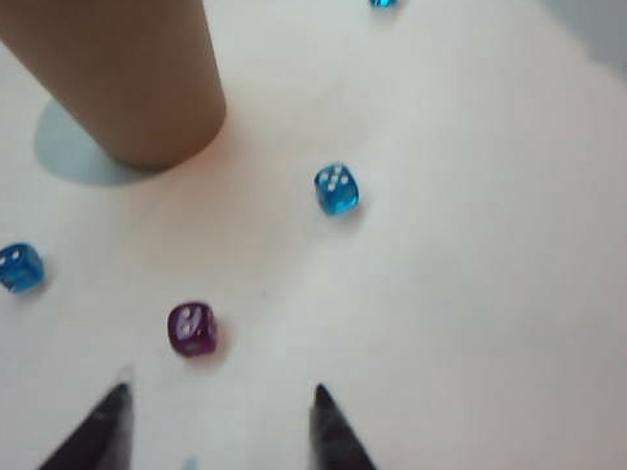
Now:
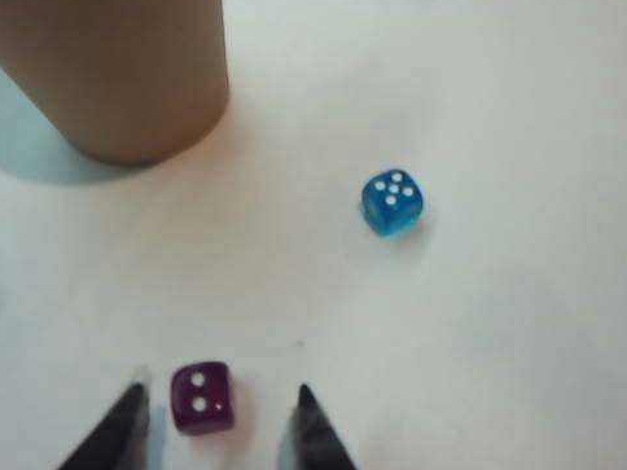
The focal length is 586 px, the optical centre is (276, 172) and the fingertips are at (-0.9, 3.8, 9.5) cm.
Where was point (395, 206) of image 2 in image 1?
[335, 192]
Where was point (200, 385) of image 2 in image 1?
[188, 317]
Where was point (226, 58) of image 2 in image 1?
[220, 84]
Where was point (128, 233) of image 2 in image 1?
[148, 219]
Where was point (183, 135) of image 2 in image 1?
[189, 144]
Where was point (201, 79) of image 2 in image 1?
[198, 100]
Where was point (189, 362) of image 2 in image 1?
[183, 301]
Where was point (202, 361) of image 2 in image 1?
[192, 302]
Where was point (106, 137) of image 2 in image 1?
[132, 147]
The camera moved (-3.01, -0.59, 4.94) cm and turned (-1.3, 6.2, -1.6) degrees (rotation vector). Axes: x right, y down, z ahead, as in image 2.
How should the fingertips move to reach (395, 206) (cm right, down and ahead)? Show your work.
In image 1: (335, 192)
Lens distortion: small
Without the rotation = (335, 192) rotated by (1.3, -6.2, 1.6) degrees = (271, 179)
Parallax in x = 271 - 395 = -124 px
Pixels from centre = 271 - 276 = -5 px
Depth = (focal length * move right - pixels from centre * move ahead) / parallax = (586 * (-3.01) - (-5) * 4.94) / (-124) = (-1763.86 - (-24.7)) / (-124) = -1739.16 / (-124) = 14.0 cm
Right of the camera = (x - centre x) * depth / focal length = (395 - 276) * 14.0 / 586 = 2.8 cm
Down from the camera = (y - centre y) * depth / focal length = (206 - 172) * 14.0 / 586 = 0.8 cm
From the fingertips = (right, down, depth) - fingertips = (2.8, 0.8, 14.0) - (-0.9, 3.8, 9.5) = (3.7, -3.0, 4.5) cm
Would closing now pinch that exact spot? no
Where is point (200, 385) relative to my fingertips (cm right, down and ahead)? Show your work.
In image 1: (188, 317)
Lens distortion: small
Without the rotation = (188, 317) rotated by (1.3, -6.2, 1.6) degrees = (119, 303)
Parallax in y = 303 - 385 = -82 px
Pixels from centre = 303 - 172 = 131 px
Depth = (focal length * move down - pixels from centre * move ahead) / parallax = (586 * (-0.59) - 131 * 4.94) / (-82) = (-345.74 - 647.14) / (-82) = -992.88 / (-82) = 12.1 cm
Right of the camera = (x - centre x) * depth / focal length = (200 - 276) * 12.1 / 586 = -1.6 cm
Down from the camera = (y - centre y) * depth / focal length = (385 - 172) * 12.1 / 586 = 4.4 cm
From the fingertips = (right, down, depth) - fingertips = (-1.6, 4.4, 12.1) - (-0.9, 3.8, 9.5) = (-0.7, 0.6, 2.6) cm
Would closing now pinch that exact spot? no
